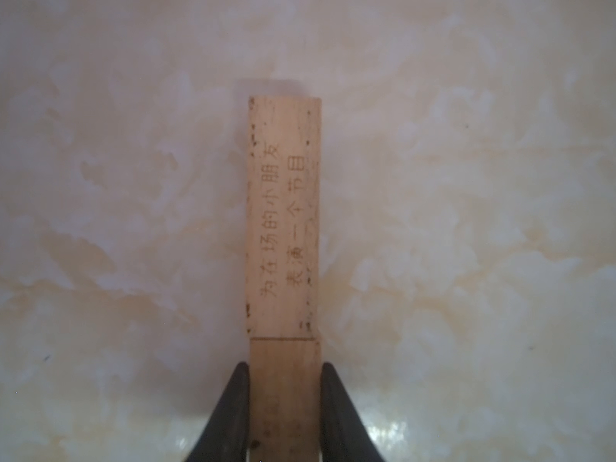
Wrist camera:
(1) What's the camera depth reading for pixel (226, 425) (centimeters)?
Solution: 6.5 centimetres
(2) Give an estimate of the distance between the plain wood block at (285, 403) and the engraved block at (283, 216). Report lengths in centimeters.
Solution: 5.5 centimetres
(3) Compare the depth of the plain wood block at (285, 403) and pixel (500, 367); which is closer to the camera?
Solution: the plain wood block at (285, 403)
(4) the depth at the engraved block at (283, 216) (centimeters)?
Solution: 8.0 centimetres
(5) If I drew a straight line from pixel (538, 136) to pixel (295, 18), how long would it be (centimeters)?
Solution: 10.1 centimetres
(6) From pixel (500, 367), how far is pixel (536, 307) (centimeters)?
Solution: 2.6 centimetres
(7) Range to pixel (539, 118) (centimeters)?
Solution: 10.6 centimetres
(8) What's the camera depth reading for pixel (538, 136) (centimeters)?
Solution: 10.6 centimetres
